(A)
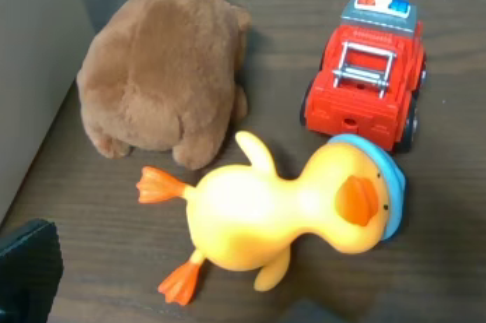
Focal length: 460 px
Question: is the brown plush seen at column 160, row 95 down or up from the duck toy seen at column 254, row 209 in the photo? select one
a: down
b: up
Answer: b

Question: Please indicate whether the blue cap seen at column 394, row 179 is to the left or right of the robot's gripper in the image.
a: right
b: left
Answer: a

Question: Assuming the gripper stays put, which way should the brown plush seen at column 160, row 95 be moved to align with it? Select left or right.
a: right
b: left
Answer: a

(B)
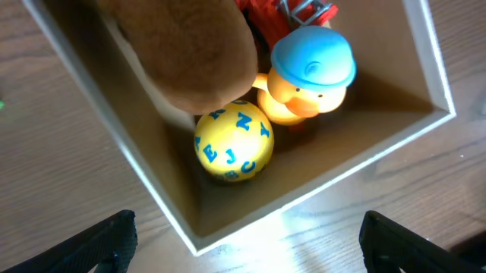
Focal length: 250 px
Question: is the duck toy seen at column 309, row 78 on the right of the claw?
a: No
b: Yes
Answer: b

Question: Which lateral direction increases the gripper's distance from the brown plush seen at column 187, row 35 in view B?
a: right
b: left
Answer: a

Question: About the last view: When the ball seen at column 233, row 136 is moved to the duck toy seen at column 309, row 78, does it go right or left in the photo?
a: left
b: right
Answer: b

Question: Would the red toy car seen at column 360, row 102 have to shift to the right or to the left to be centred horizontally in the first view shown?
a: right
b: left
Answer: b

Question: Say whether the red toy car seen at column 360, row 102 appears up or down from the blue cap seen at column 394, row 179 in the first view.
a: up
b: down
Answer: a

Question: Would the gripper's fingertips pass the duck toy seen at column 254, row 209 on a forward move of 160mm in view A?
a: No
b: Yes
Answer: b

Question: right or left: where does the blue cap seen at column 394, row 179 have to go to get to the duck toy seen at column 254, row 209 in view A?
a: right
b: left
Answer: b

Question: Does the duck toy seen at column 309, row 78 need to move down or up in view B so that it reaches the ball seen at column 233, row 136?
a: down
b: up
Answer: a

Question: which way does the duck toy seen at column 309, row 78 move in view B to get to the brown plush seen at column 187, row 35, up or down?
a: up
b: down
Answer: a

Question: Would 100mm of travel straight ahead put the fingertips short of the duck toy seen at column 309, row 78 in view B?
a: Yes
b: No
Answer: b

